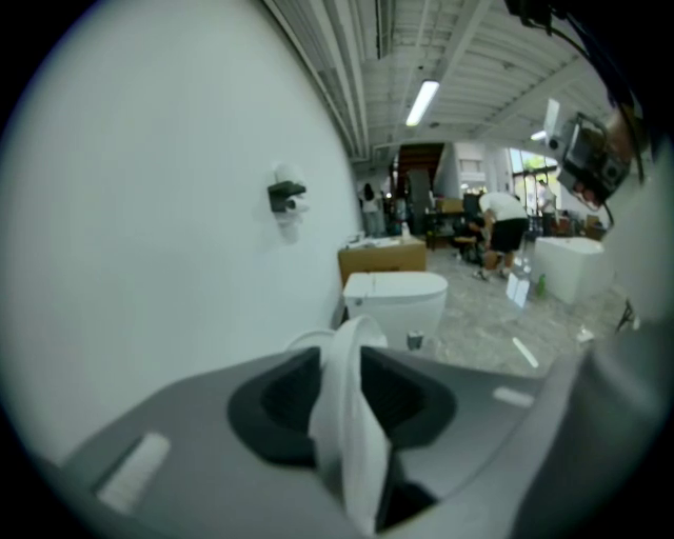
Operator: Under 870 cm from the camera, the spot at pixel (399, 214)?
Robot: Yes
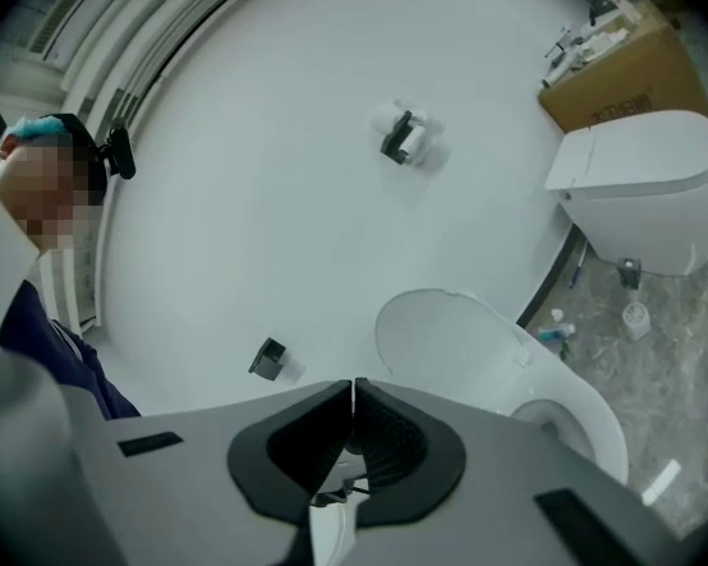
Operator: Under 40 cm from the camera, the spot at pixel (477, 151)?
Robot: No
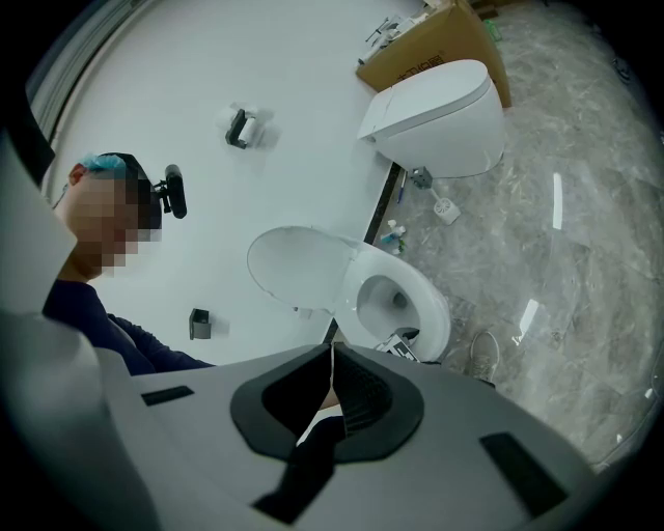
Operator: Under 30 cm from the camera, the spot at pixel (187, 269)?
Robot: No
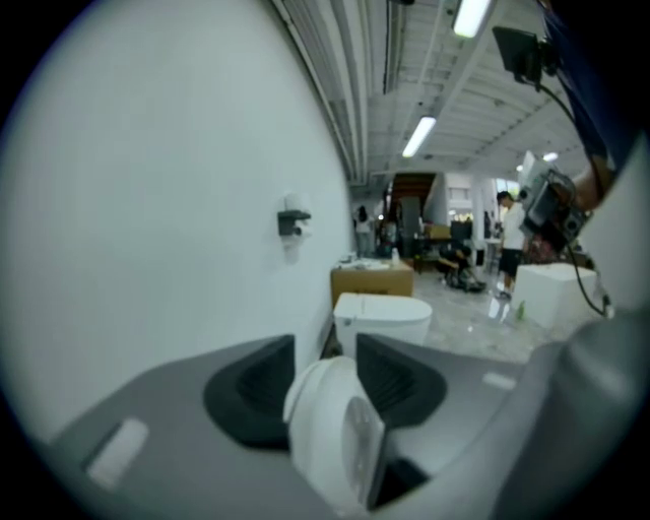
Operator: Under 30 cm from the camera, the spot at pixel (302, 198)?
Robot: No
